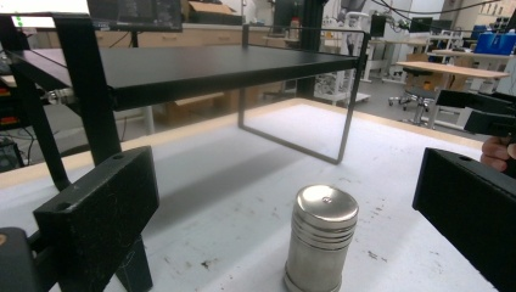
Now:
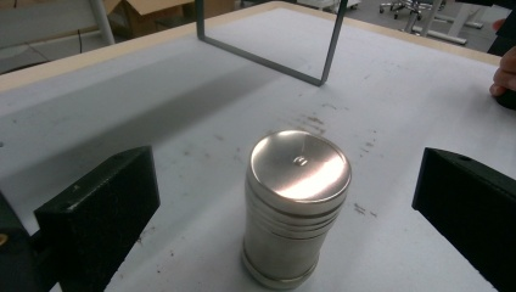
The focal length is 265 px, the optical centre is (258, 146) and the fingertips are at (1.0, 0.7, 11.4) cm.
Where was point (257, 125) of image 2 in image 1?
[288, 192]
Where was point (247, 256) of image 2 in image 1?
[289, 277]
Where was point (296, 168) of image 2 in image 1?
[324, 204]
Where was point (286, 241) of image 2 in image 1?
[320, 252]
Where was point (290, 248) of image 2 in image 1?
[322, 259]
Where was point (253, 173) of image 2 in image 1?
[300, 206]
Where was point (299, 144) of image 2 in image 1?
[327, 192]
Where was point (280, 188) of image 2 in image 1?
[316, 213]
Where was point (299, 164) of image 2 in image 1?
[327, 202]
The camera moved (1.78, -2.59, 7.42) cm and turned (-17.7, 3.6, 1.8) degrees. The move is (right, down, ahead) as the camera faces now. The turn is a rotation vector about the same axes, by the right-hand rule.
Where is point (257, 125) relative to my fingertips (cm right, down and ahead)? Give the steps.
In image 1: (288, 192)
Lens distortion: small
With the camera's turn undone = (288, 192) rotated by (17.7, -3.6, -1.8) degrees = (271, 109)
Shift in y = 109 - 125 = -16 px
Pixels from centre = 109 - 146 = -37 px
Depth = (focal length * move down - pixels from centre * move ahead) / shift = (265 * (-2.59) - (-37) * 7.42) / (-16) = (-686.35 - (-274.54)) / (-16) = -411.81 / (-16) = 25.7 cm
Right of the camera = (x - centre x) * depth / focal length = (257 - 258) * 25.7 / 265 = -0.1 cm
Down from the camera = (y - centre y) * depth / focal length = (125 - 146) * 25.7 / 265 = -2.0 cm
Offset = (right, down, depth) - fingertips = (-0.1, -2.0, 25.7) - (1.0, 0.7, 11.4) = (-1.1, -2.7, 14.3) cm
Between the fingers? no
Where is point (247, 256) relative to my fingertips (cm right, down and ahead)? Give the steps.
In image 1: (289, 277)
Lens distortion: small
With the camera's turn undone = (289, 277) rotated by (17.7, -3.6, -1.8) degrees = (272, 185)
Shift in y = 185 - 256 = -71 px
Pixels from centre = 185 - 146 = 39 px
Depth = (focal length * move down - pixels from centre * move ahead) / shift = (265 * (-2.59) - 39 * 7.42) / (-71) = (-686.35 - 289.38) / (-71) = -975.73 / (-71) = 13.7 cm
Right of the camera = (x - centre x) * depth / focal length = (247 - 258) * 13.7 / 265 = -0.6 cm
Down from the camera = (y - centre y) * depth / focal length = (256 - 146) * 13.7 / 265 = 5.7 cm
Offset = (right, down, depth) - fingertips = (-0.6, 5.7, 13.7) - (1.0, 0.7, 11.4) = (-1.6, 5.0, 2.3) cm
Between the fingers? no
